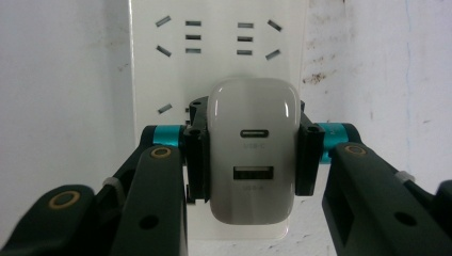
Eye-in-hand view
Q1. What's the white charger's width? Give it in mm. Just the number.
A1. 34

